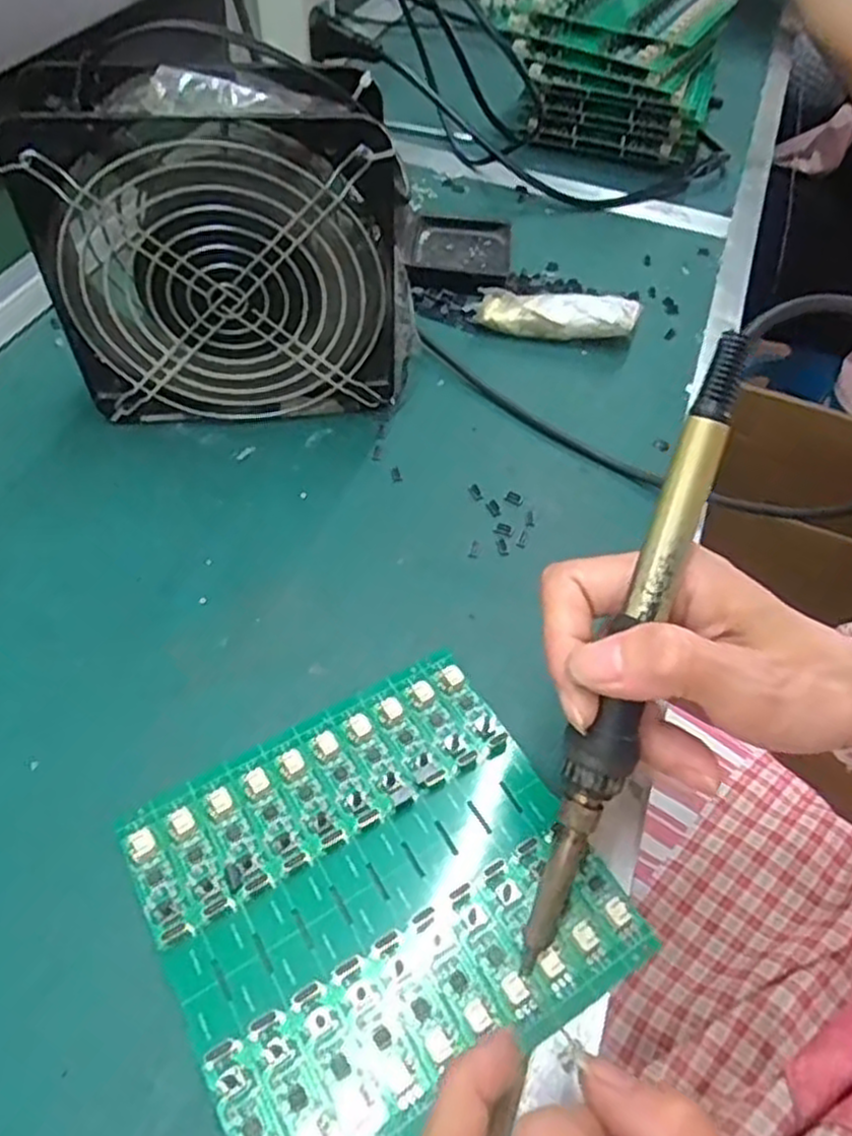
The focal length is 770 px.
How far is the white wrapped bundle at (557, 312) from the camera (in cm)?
45.9
